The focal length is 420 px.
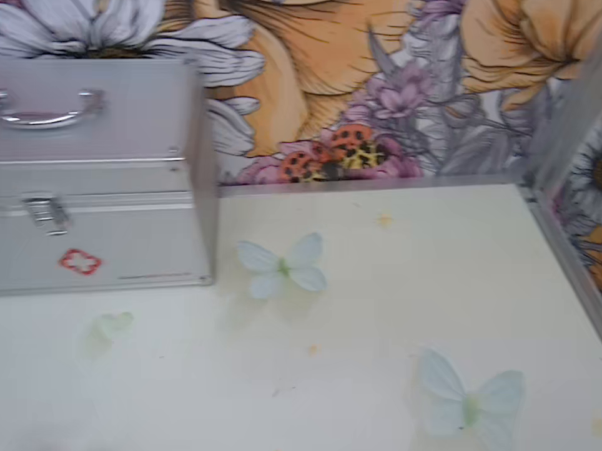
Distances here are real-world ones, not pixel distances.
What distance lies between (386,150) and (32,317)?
47.0cm

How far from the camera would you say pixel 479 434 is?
0.370 metres

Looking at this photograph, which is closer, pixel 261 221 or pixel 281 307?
pixel 281 307

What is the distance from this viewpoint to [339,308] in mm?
456

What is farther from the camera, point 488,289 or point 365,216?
point 365,216

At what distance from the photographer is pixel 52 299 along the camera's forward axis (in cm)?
45.8

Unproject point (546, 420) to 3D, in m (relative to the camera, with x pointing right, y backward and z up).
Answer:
(0.239, -0.379, -0.177)

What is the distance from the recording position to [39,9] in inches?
17.54

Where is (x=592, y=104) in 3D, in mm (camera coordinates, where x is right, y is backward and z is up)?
(375, -538, 143)

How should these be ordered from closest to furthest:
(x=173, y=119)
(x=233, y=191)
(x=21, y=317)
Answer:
(x=173, y=119) → (x=21, y=317) → (x=233, y=191)

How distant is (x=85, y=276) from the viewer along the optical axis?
0.451 meters

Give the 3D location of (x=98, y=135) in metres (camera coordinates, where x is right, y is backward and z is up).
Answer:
(-0.171, -0.375, 0.069)

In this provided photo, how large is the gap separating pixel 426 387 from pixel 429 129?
1.099 feet

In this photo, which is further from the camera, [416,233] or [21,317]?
[416,233]

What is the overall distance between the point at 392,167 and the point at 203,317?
0.347m

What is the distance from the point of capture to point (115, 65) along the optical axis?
446 millimetres

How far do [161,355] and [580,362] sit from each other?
1.432ft

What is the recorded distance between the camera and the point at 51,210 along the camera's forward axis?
394mm

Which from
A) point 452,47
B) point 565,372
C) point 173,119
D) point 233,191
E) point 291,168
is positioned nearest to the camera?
point 173,119

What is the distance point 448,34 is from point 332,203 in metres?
0.226

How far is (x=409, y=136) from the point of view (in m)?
0.593

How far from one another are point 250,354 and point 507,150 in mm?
471

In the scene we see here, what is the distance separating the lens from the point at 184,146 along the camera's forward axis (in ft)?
1.217
